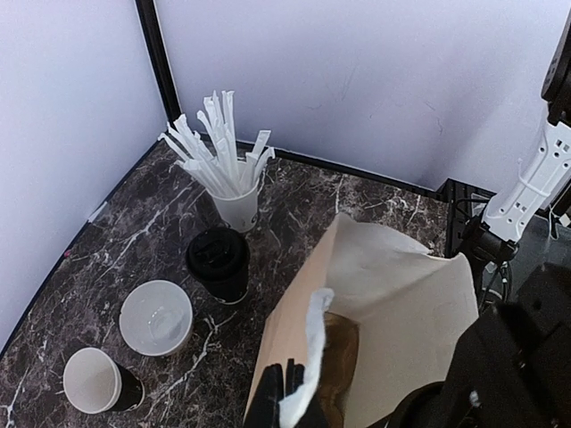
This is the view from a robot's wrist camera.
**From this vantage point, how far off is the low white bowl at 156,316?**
Approximately 17.3 inches.

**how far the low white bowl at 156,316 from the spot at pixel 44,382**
Roughly 10.6 inches.

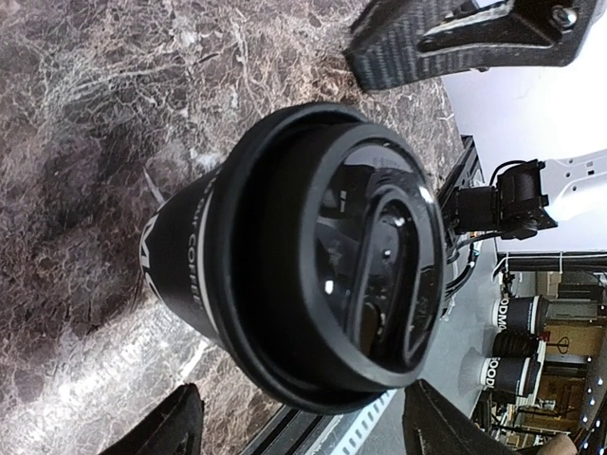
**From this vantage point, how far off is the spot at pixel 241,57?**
Approximately 7.8 inches.

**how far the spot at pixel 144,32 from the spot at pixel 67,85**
Roughly 2.2 inches.

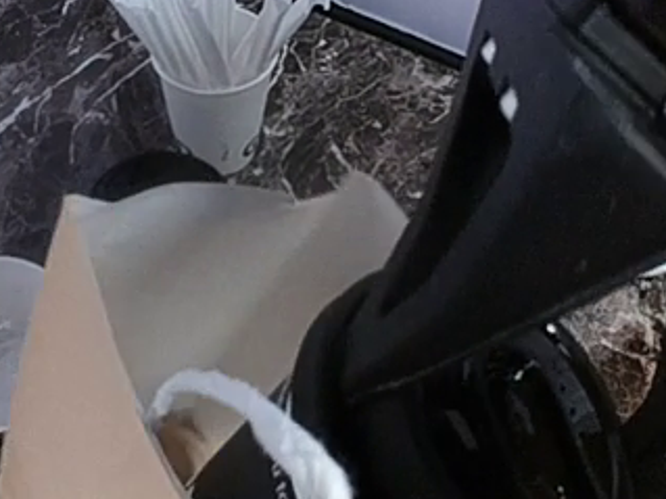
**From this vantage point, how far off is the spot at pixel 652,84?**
Approximately 3.3 inches.

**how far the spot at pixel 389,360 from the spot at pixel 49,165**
Roughly 19.3 inches.

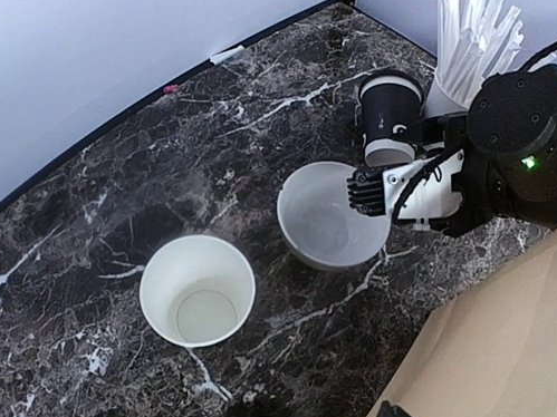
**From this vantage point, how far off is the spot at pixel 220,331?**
Approximately 14.1 inches.

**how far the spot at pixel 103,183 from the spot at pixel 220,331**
Roughly 9.3 inches.

